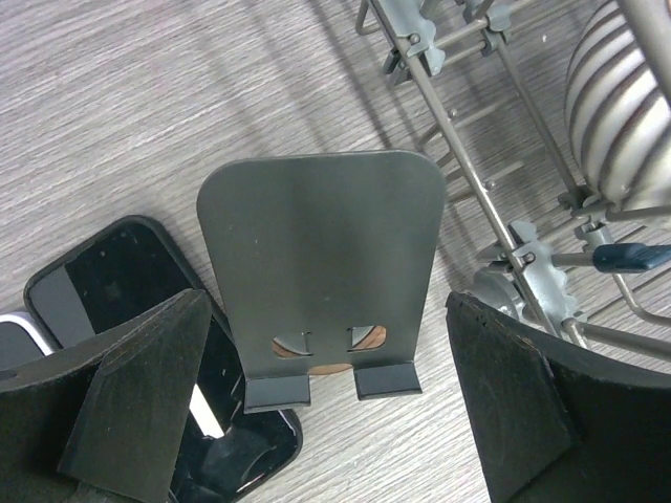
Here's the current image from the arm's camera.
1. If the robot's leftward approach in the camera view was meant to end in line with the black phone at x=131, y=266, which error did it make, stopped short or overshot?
stopped short
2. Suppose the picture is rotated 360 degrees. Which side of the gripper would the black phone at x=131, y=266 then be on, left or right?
left
